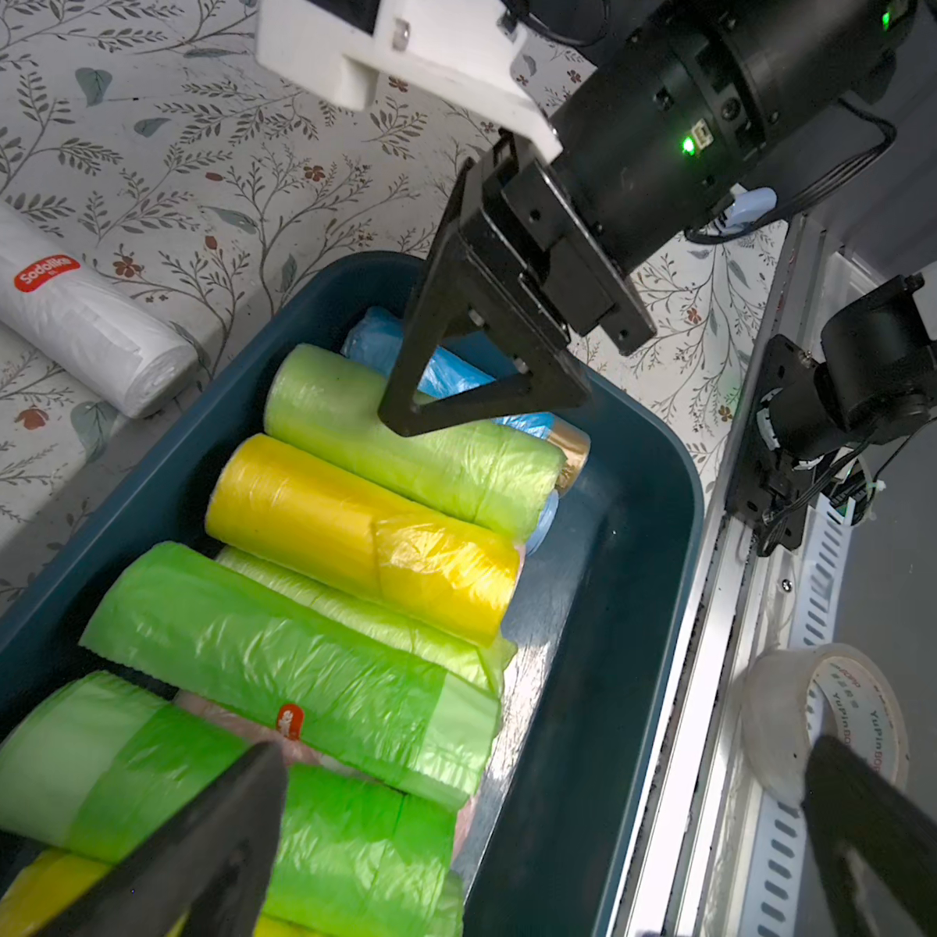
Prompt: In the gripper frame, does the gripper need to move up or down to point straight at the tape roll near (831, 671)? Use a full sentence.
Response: To aim directly at the tape roll near (831, 671), the end effector must shift, in its own frame, down.

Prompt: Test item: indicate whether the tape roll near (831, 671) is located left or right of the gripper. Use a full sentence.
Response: The tape roll near (831, 671) lies to the gripper's right.

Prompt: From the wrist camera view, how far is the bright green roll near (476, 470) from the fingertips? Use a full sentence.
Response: Measured from the fingertips, the bright green roll near (476, 470) is 15.8 cm away.

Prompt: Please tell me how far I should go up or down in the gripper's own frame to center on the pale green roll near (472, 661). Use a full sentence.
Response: For the arm to point straight at the pale green roll near (472, 661), its up/down shift in the tool frame is 9.4 cm down.

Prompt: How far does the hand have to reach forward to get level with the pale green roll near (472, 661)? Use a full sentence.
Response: Only counting the approach direction, the pale green roll near (472, 661) is forward of the fingertip plane by 11.3 cm.

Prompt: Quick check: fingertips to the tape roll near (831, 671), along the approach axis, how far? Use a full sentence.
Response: Along the tool axis, the tape roll near (831, 671) sits beyond the tool tip by 20.1 cm.

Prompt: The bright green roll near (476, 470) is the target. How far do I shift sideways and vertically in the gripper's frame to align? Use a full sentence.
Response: In the gripper frame, pointing the fingers straight at the bright green roll near (476, 470) calls for a shift of 2.9 cm to the left and 2.3 cm down.

